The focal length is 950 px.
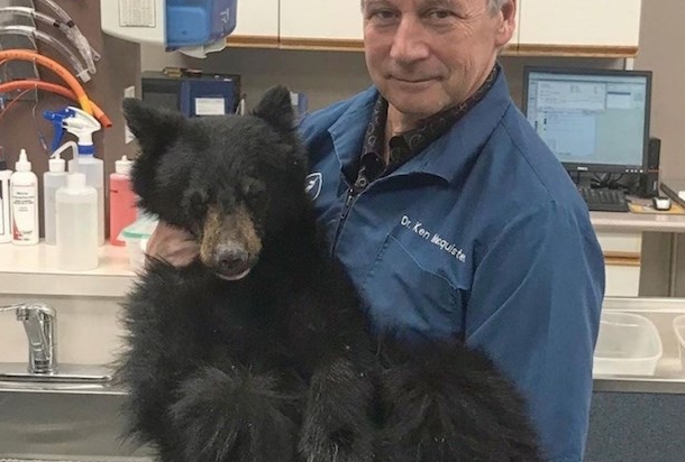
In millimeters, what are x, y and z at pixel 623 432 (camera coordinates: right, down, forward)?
(598, 429, 2012)

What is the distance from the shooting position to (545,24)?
4.11 meters

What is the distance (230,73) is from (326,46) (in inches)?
24.9

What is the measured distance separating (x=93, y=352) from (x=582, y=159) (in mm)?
2611

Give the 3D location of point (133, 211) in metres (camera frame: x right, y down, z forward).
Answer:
(-0.49, -0.05, 2.21)

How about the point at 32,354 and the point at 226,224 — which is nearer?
the point at 226,224

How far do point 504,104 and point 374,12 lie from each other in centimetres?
21

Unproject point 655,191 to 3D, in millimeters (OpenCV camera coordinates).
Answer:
(1366, -174, 4131)

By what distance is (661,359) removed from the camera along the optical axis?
216 centimetres

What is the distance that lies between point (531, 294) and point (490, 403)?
0.14 meters

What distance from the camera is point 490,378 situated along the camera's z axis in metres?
1.09

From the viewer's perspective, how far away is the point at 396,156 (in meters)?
1.31

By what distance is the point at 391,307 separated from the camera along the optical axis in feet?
3.94

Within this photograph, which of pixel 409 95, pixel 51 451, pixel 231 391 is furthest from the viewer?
pixel 51 451

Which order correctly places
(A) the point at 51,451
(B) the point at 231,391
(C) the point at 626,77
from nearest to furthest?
(B) the point at 231,391, (A) the point at 51,451, (C) the point at 626,77

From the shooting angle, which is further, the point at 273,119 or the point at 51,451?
the point at 51,451

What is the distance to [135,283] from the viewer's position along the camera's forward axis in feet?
4.54

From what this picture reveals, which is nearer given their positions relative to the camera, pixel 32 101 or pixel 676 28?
pixel 32 101

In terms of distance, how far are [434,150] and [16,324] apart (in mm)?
1249

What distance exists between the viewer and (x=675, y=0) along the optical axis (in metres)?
4.45

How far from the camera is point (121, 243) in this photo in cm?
224

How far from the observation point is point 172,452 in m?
1.15

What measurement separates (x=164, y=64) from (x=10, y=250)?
2650 millimetres
